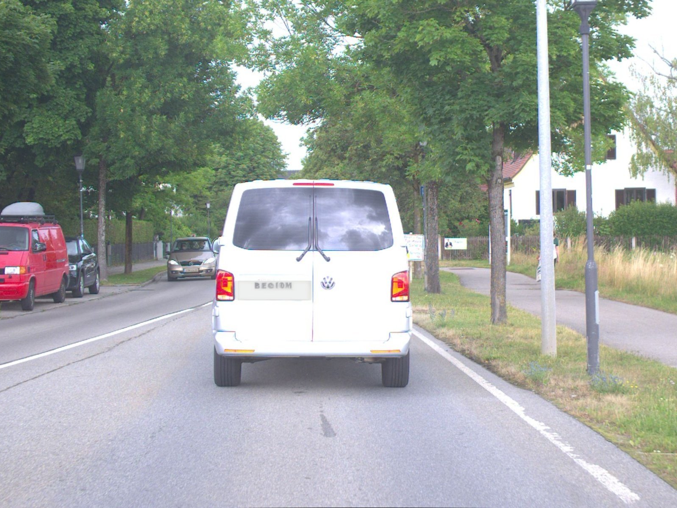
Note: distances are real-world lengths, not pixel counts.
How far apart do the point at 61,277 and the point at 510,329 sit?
14342 mm

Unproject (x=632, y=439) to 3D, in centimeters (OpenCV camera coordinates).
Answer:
(218, 136, 1069)

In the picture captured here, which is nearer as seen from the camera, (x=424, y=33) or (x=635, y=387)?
(x=635, y=387)

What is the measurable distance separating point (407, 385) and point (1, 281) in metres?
18.6

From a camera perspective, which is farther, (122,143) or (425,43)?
(122,143)

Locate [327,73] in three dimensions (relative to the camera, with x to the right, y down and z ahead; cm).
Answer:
(-23, -390, 3157)

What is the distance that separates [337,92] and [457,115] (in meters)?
10.0

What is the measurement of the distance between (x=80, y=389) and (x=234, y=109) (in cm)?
3396

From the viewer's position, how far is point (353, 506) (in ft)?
26.2

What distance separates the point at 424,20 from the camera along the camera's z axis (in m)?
21.6

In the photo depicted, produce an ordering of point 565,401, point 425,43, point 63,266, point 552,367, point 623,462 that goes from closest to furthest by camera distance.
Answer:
1. point 623,462
2. point 565,401
3. point 552,367
4. point 425,43
5. point 63,266

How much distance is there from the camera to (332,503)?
802cm

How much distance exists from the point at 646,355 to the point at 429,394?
17.3ft

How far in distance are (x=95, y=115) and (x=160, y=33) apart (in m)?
3.25

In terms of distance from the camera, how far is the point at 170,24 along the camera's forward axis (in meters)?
44.6

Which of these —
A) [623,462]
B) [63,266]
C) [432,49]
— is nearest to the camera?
[623,462]

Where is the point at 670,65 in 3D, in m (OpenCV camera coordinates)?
(15.03, -8.50, 65.54)

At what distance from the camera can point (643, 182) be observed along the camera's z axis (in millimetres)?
72401

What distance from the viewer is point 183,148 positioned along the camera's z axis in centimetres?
4543

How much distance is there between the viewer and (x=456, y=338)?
20.7 metres

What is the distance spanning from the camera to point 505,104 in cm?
2091

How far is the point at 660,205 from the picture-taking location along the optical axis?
6587 cm

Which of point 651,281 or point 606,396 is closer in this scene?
point 606,396
